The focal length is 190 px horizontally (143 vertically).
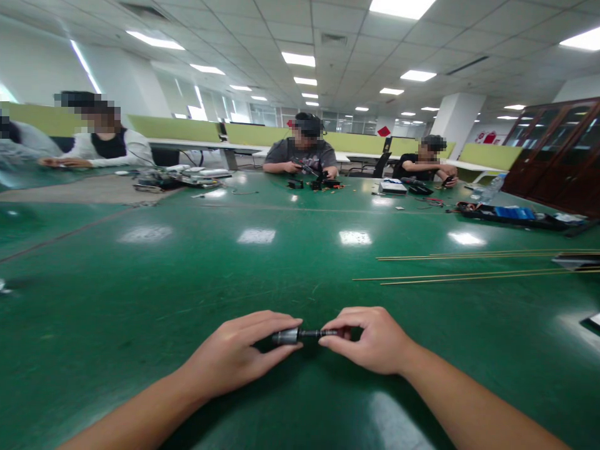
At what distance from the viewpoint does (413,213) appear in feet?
2.63

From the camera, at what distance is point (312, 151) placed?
5.105ft

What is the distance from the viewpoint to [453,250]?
0.52 metres

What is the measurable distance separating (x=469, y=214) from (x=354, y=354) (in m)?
0.93

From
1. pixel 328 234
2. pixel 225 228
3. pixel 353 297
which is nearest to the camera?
pixel 353 297

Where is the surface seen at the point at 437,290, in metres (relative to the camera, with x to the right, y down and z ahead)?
(0.304, 0.196, 0.374)

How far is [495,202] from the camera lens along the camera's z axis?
34.59 inches

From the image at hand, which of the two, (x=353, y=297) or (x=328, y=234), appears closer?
(x=353, y=297)

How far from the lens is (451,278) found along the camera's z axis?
0.40 m

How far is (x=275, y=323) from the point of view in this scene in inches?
10.09

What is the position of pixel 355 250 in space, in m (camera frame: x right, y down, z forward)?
(0.161, 0.099, 0.541)

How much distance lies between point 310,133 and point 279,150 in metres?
0.30

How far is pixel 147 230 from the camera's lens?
727 millimetres

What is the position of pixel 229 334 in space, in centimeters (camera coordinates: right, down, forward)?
(-7.5, 16.4, 24.2)

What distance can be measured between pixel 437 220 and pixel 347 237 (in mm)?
446

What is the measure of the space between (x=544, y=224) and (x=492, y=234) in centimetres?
33.4

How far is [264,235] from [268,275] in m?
0.21

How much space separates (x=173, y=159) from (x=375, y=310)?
11.849 ft

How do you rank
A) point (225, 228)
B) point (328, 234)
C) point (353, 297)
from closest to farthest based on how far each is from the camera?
point (353, 297) → point (328, 234) → point (225, 228)

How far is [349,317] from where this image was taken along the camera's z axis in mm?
259

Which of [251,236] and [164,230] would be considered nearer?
[251,236]

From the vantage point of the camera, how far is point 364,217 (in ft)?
2.56

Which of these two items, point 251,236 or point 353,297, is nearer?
point 353,297
